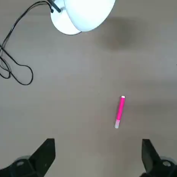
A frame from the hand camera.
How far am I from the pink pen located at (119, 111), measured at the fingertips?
about 16.9 in
